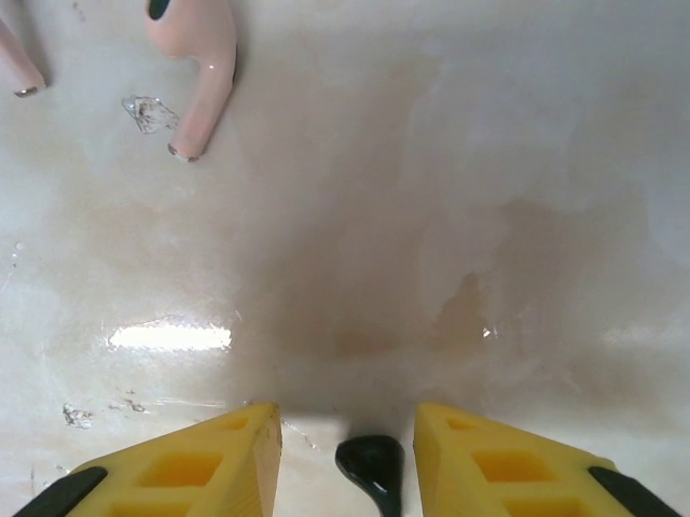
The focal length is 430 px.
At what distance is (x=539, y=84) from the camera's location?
0.265 feet

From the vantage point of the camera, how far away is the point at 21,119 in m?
0.086

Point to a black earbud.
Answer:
(372, 469)

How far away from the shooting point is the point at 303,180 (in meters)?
0.088

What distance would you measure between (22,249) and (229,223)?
0.157ft

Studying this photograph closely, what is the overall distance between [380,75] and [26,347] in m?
0.103

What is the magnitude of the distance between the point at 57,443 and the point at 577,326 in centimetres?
13.1

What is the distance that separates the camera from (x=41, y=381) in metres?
0.104

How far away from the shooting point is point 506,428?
0.251ft

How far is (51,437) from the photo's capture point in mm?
108

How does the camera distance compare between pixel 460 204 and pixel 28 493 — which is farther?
pixel 28 493

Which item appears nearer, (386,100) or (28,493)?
(386,100)

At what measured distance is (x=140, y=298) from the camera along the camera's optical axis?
0.316 feet

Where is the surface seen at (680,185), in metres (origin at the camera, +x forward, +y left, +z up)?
(0.085, -0.068, 0.016)

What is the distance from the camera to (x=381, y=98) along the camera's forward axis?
0.083 metres

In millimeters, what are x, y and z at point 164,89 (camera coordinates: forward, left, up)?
(83, 36, 34)

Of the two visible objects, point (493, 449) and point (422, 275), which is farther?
point (422, 275)

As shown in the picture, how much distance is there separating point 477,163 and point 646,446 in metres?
0.082
